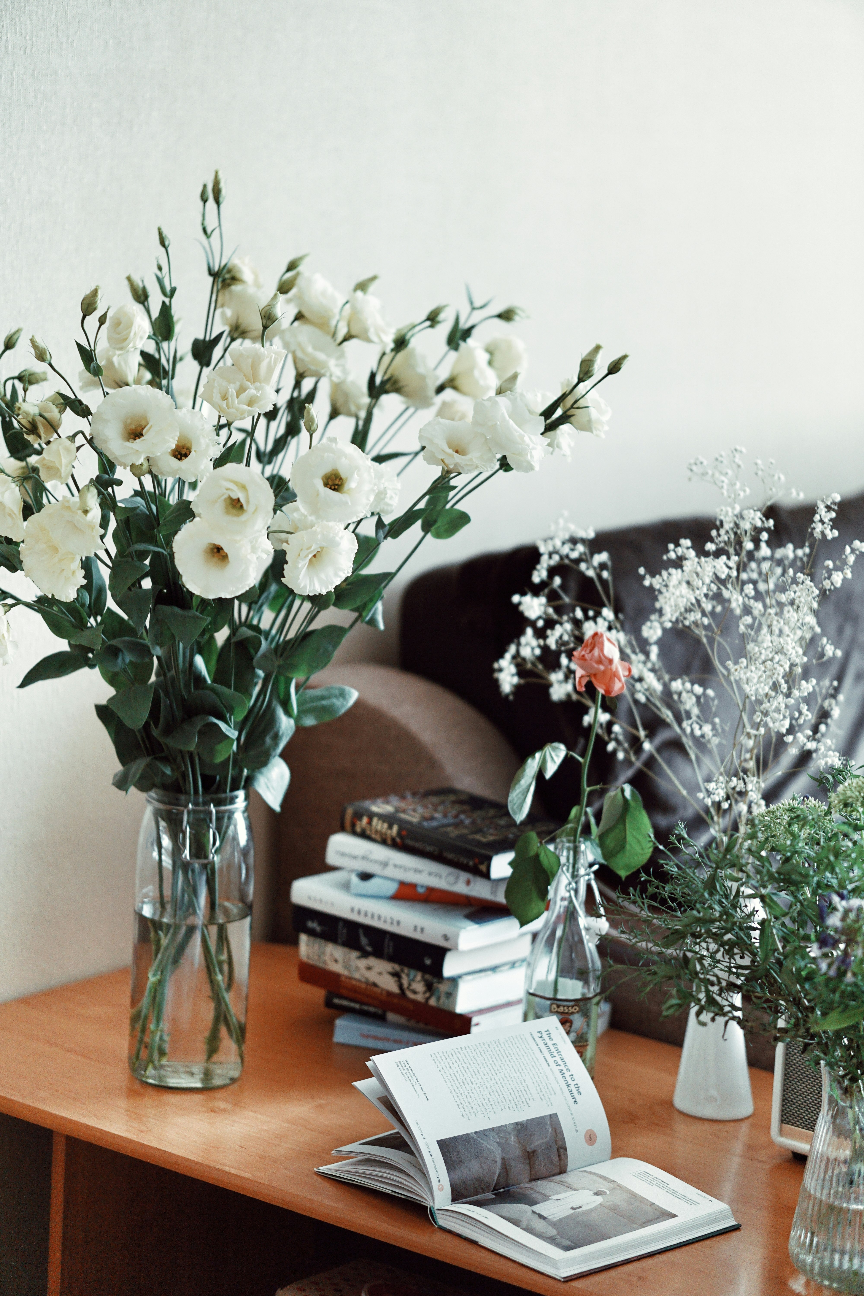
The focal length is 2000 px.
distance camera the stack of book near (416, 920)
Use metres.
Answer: 1.62
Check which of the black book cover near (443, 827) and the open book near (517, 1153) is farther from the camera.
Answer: black book cover
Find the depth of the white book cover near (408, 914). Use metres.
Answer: 1.63
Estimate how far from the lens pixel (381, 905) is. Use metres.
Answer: 1.65
